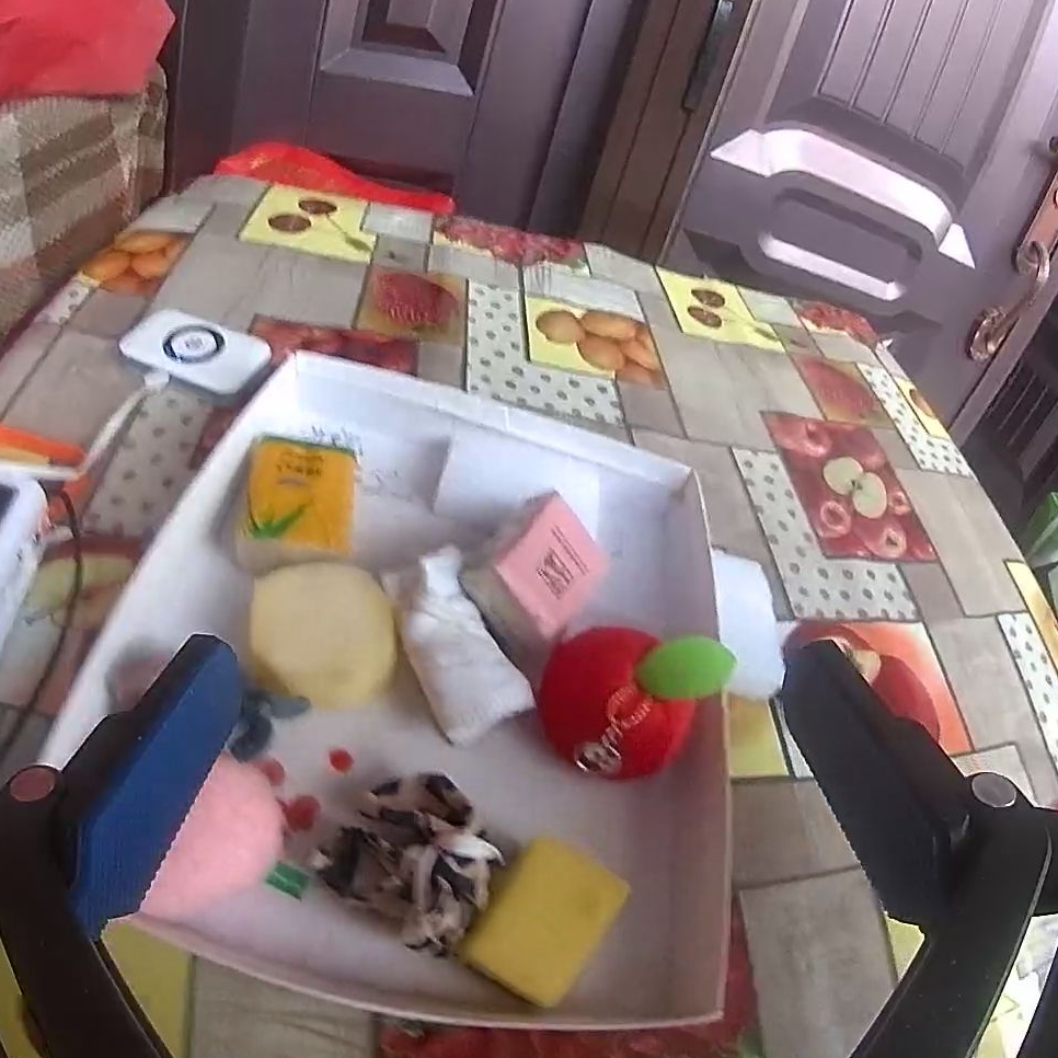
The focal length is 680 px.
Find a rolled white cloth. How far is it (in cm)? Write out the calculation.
Position in the image: (460, 655)
Edges: (415, 571), (494, 726)
Span in pixels = sqrt((494 - 415)**2 + (726 - 571)**2) = 174 px
Real span ~ 7.4 cm
Distance = focal length * real span / span in pixels = 680 * 7.4 / 174 = 28.9 cm
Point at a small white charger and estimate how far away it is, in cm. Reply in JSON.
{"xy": [197, 348], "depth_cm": 39.6}
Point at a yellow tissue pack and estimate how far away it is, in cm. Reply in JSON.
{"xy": [298, 493], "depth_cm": 31.3}
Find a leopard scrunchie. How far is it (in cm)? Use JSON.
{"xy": [411, 858], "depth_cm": 20.2}
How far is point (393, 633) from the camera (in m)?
0.28
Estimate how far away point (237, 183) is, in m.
0.60
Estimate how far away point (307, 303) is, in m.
0.49
